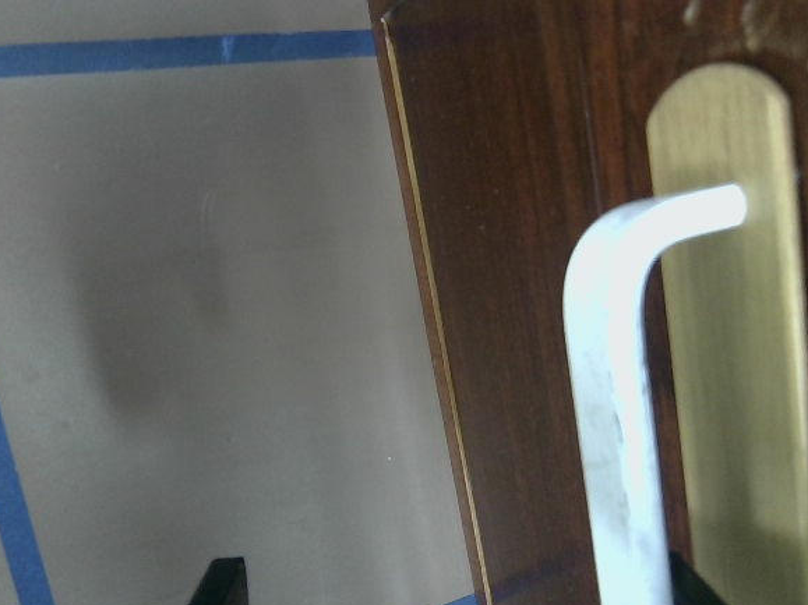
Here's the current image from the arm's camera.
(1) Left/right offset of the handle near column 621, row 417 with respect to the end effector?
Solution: 1.1 in right
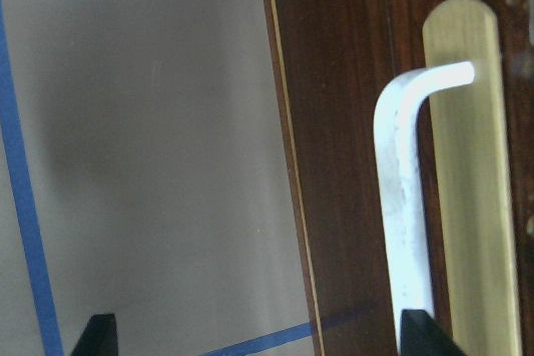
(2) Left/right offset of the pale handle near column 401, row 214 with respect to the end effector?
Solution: 1.8 in right
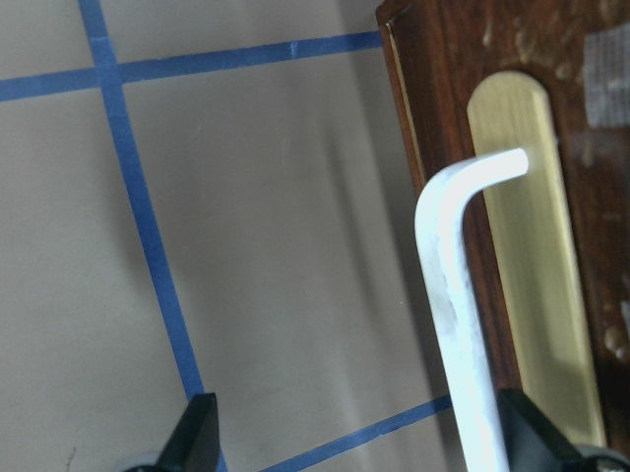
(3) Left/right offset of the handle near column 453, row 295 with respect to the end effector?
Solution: 1.2 in right
